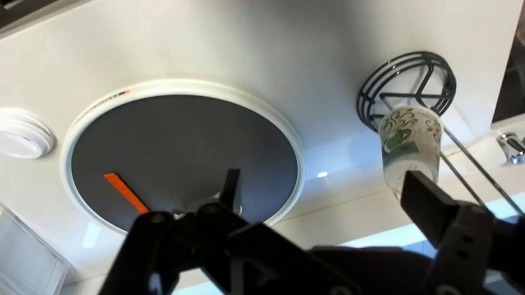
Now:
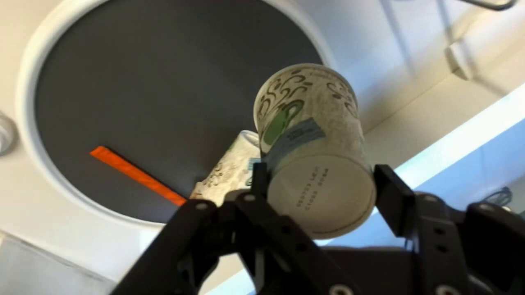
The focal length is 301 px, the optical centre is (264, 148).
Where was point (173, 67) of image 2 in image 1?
[190, 140]
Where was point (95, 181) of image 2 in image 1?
[97, 193]
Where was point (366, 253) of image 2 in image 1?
on the gripper
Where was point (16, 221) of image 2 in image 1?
[19, 201]
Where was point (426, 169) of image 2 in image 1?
hidden
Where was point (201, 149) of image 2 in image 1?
[186, 194]
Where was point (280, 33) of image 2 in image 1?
[272, 141]
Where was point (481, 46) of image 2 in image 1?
hidden
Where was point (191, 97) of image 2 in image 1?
[194, 161]
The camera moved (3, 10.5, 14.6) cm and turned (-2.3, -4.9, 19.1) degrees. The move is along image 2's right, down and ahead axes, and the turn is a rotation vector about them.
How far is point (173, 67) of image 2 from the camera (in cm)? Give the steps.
Same point in image 1: (190, 140)
Lens distortion: small
Corrected for the turn = (190, 140) rotated by (2.3, 4.9, -19.1) degrees = (216, 148)
Parallax in y = 148 - 67 = 81 px
Pixels from centre = 148 - 148 = 0 px
Depth = (focal length × move down - pixels from centre × move ahead) / parallax = (301 × 10.5 - 0 × 14.6) / 81 = (3160.5 - 0) / 81 = 3160.5 / 81 = 39.0 cm
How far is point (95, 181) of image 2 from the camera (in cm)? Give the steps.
Same point in image 1: (97, 193)
Lens distortion: small
Corrected for the turn = (97, 193) rotated by (2.3, 4.9, -19.1) degrees = (150, 225)
Parallax in x = 150 - 95 = 55 px
Pixels from centre = 150 - 264 = -114 px
Depth = (focal length × move right - pixels from centre × move ahead) / parallax = (301 × 3 - (-114) × 14.6) / 55 = (903 - (-1664.4)) / 55 = 2567.4 / 55 = 46.7 cm
